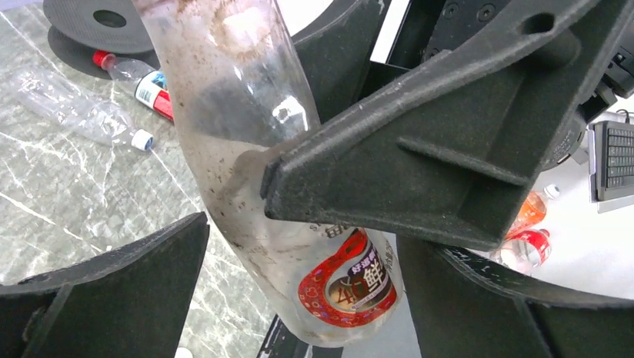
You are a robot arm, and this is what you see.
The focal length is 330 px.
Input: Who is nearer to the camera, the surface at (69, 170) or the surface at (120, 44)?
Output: the surface at (69, 170)
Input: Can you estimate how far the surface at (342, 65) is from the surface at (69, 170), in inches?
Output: 20.4 inches
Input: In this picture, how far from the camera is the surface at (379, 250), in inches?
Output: 4.4 inches
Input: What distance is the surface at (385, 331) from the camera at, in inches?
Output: 22.5 inches
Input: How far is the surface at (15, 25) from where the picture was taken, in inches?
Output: 23.7 inches
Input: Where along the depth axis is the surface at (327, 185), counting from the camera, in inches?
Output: 2.9 inches
